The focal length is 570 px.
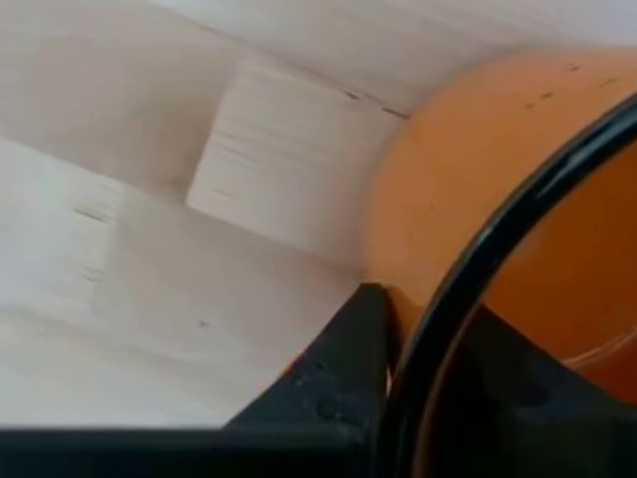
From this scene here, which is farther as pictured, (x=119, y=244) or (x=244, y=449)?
(x=119, y=244)

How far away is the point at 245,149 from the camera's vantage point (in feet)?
0.498

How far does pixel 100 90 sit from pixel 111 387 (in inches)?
3.45

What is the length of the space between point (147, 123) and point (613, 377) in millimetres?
143

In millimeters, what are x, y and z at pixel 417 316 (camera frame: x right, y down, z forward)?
(13, 10, 75)

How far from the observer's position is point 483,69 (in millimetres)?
142

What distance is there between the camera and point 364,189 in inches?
6.11

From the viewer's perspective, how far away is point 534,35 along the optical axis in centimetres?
14.2

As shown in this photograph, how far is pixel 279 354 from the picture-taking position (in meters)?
0.172

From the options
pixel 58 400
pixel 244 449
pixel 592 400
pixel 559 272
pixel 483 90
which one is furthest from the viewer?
pixel 58 400

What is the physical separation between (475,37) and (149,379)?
5.28 inches

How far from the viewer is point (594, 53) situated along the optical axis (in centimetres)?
13.7

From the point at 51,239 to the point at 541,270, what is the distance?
0.442 feet

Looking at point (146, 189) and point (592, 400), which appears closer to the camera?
point (592, 400)

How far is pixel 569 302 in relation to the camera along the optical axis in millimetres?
155

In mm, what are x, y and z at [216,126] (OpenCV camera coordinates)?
(-27, -30, 150)

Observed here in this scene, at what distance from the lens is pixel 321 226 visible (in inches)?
6.24

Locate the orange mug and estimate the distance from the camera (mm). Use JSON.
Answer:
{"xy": [609, 228], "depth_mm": 148}
